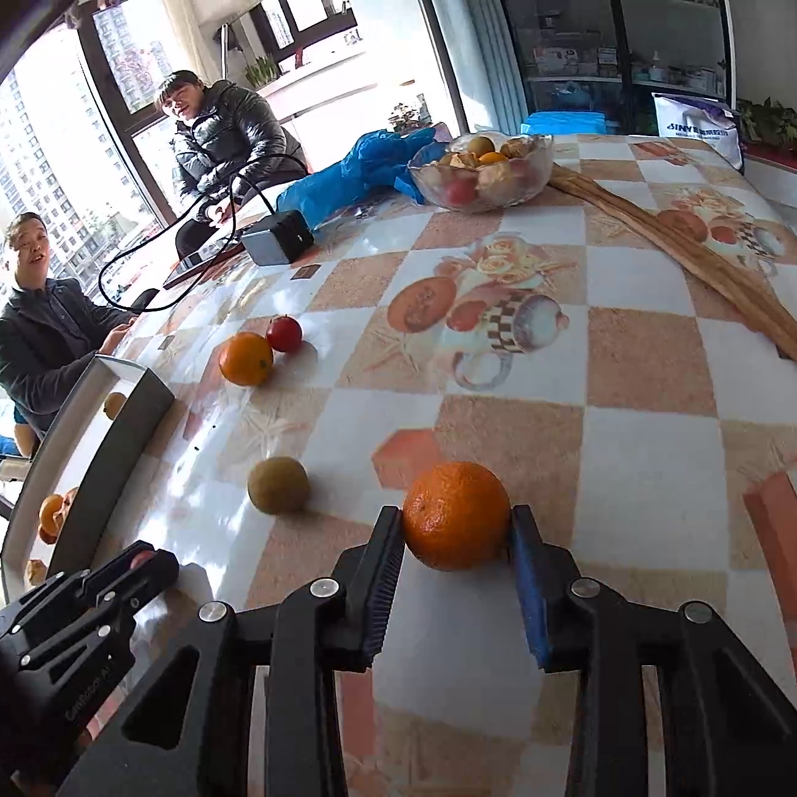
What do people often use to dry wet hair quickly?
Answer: A hair dryer
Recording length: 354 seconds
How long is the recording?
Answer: The recording is 354 seconds long.
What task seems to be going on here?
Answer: Picking up and sorting food items
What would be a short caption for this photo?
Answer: Gripper holding an orange at a checkered table
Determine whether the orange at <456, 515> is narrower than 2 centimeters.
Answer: No.
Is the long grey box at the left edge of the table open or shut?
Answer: Open
